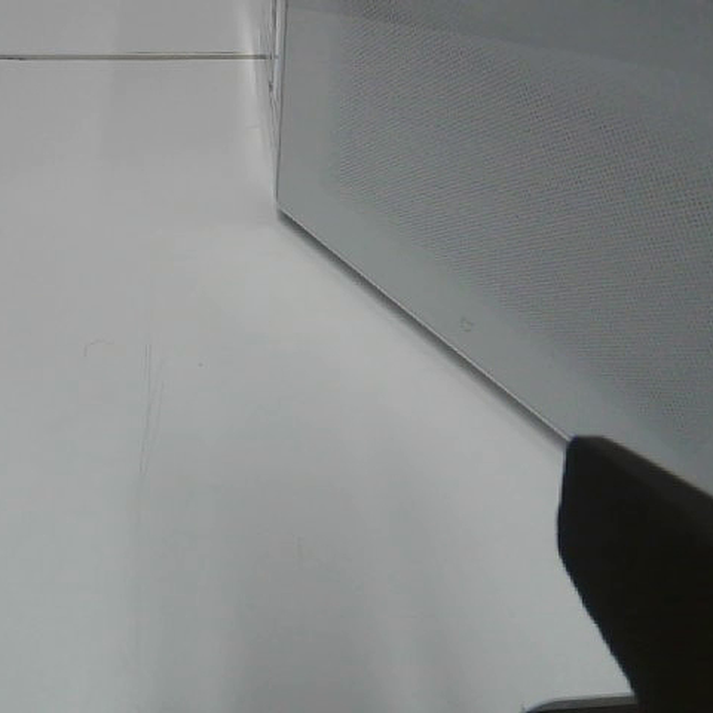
Operator: Which way, and how far, should the hand shift sideways to be centered on the microwave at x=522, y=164 (centimeters)?
Robot: 12.8 cm right
Operator: Compute the distance along the gripper's forward axis from the finger tips to the microwave. (in centimeters)
Robot: 25.9 cm
Operator: To have my jaws aim straight at the microwave, which way in my camera view: up or down?
Robot: Up
